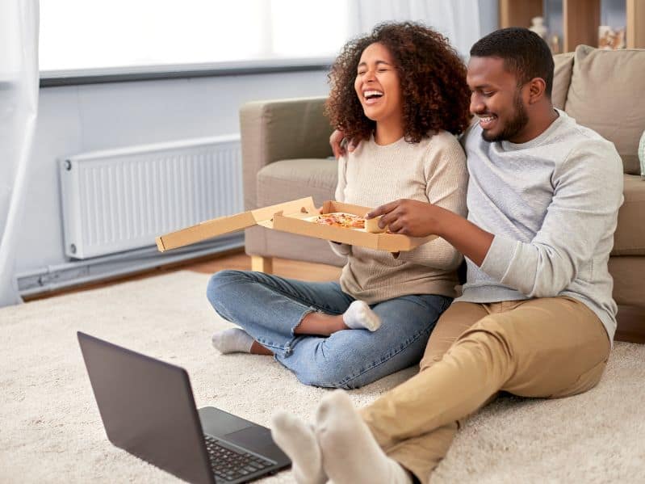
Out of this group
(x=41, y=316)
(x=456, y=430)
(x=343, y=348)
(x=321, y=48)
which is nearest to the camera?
(x=456, y=430)

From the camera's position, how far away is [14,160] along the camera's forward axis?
2.71 meters

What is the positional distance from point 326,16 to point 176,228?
3.61ft

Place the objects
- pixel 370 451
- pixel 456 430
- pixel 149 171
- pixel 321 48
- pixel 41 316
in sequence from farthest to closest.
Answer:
1. pixel 321 48
2. pixel 149 171
3. pixel 41 316
4. pixel 456 430
5. pixel 370 451

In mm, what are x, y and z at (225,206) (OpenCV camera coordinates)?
(-351, -129, 3447)

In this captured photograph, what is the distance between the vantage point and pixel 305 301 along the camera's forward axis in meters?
2.11

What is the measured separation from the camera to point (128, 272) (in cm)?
322

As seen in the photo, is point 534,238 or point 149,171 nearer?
point 534,238

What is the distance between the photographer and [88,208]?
3035 mm

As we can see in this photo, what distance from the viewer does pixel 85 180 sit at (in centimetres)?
301

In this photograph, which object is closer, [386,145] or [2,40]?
[386,145]

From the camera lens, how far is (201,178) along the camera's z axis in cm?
335

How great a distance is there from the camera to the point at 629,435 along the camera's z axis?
1.62 meters

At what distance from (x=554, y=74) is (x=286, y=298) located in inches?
42.6

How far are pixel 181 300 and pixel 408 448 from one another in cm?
146

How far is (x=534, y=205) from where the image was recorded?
1788 mm

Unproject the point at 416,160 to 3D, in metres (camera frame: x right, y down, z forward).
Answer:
(0.19, -0.17, 1.97)

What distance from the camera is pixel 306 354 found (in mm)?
1937

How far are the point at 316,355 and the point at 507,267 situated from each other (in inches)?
18.1

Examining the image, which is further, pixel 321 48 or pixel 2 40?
pixel 321 48

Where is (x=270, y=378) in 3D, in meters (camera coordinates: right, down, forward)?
(-0.11, 0.29, 2.01)

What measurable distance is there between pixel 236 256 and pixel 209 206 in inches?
8.7

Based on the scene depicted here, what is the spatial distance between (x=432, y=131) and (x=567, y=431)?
2.24 feet
